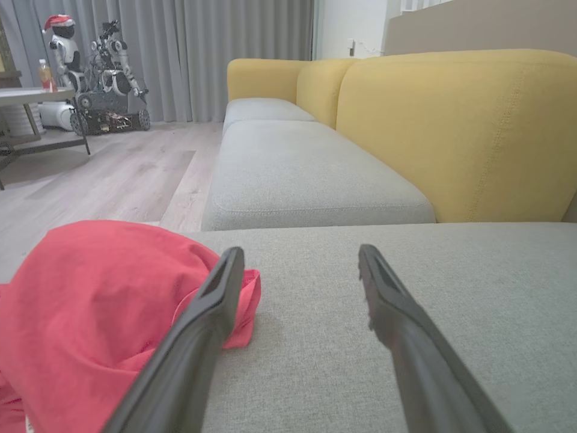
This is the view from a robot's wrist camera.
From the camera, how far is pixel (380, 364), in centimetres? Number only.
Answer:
24.6
